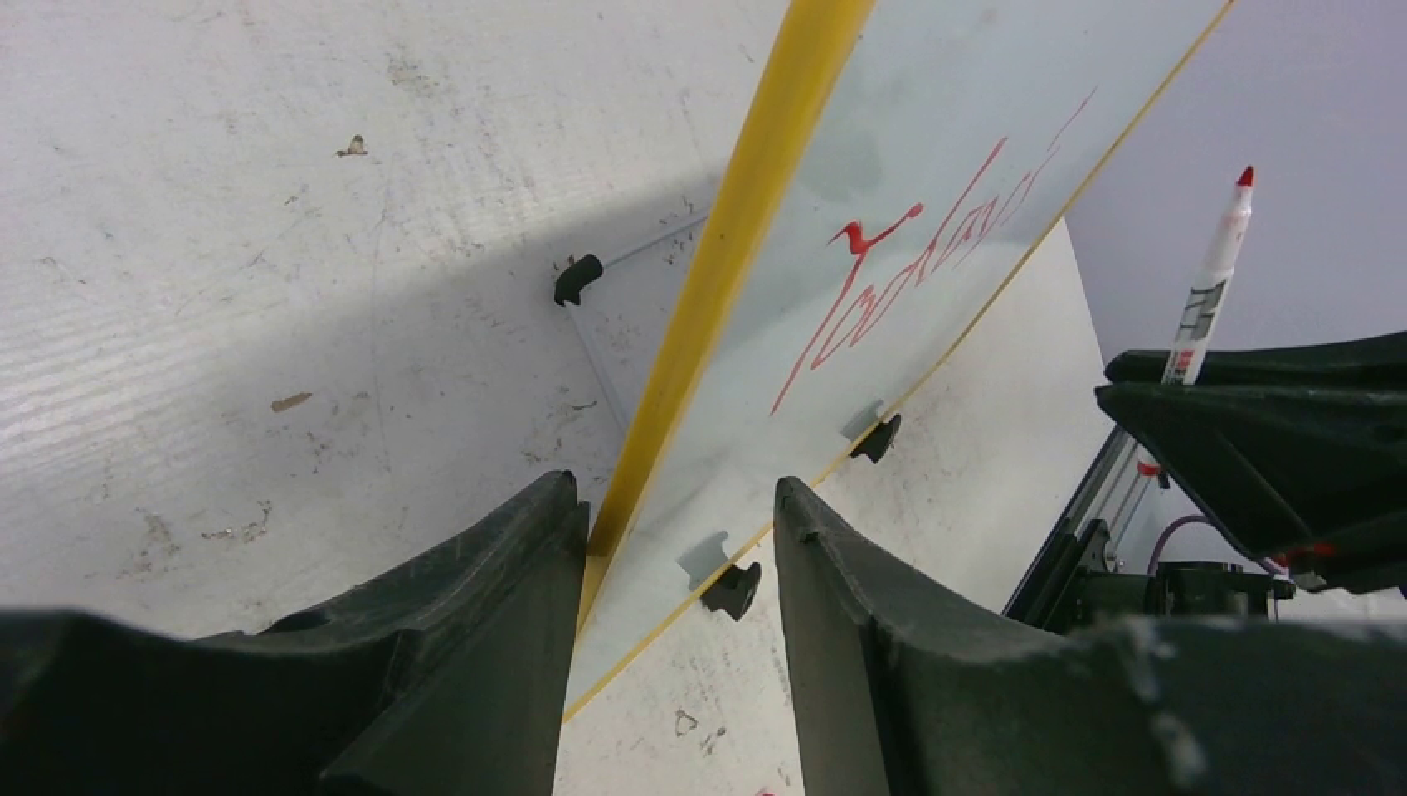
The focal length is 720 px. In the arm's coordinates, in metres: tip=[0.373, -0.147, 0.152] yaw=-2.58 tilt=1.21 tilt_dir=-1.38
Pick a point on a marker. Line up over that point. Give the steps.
Marker: at (1218, 266)
Where the gripper would land: (671, 488)
Offset right in the image ≈ 0.170 m
Offset up in the image ≈ 0.076 m
Image right, in the arm's axes = (cos(yaw), sin(yaw)) = (cos(-2.58), sin(-2.58)) = (-0.846, -0.533)
Image up, in the arm's axes = (-sin(yaw), cos(yaw)) = (0.533, -0.846)
Move = offset right * image right + offset up * image up = 0.170 * (-0.846, -0.533) + 0.076 * (0.533, -0.846) = (-0.103, -0.155) m
Goal = tip + move = (0.373, -0.147) + (-0.103, -0.155) = (0.270, -0.302) m
Distance to move = sqrt((-0.103)^2 + (-0.155)^2) = 0.186 m
Lined up already (within 0.02 m)? 0.186 >= 0.02, so no
